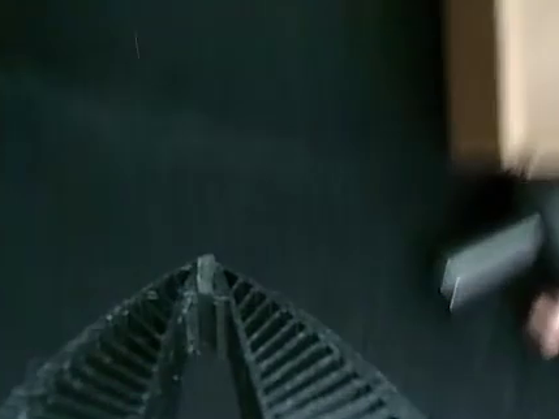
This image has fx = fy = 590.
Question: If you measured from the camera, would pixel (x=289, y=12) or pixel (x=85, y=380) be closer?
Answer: Pixel (x=85, y=380)

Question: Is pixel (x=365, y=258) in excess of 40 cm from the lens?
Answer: No

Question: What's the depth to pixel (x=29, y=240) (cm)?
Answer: 18.0 cm

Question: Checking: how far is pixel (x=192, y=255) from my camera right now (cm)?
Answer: 18.6 cm

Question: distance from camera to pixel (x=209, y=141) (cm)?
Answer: 18.2 cm

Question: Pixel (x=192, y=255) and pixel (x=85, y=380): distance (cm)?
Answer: 9.3 cm

